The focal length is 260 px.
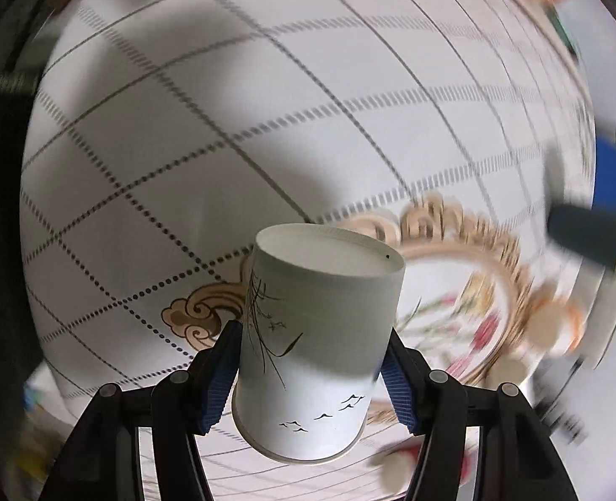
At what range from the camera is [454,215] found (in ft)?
0.50

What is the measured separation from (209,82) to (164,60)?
0.101ft

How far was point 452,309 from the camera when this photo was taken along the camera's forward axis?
0.18 meters

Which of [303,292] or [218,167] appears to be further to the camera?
[218,167]

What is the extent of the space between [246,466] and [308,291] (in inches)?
9.63

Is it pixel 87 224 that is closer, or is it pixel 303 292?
pixel 303 292

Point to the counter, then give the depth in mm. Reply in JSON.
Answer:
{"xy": [183, 120], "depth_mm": 105}

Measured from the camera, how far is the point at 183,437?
0.149 feet

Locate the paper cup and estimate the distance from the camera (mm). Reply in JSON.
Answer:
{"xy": [318, 342], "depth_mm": 71}

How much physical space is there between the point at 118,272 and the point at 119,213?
3.3 centimetres

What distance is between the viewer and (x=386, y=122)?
0.13 m

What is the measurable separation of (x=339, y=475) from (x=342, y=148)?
0.34 m

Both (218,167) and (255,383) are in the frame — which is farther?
(218,167)

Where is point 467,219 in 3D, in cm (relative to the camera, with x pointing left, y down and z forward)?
(-11.2, -2.2, 15.7)

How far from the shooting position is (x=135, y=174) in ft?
0.35

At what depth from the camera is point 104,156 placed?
0.10m

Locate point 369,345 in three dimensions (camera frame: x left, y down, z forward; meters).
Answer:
(-0.020, 0.030, 0.077)

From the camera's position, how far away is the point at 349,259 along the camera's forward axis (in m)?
0.08

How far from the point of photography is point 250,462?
18.7 cm
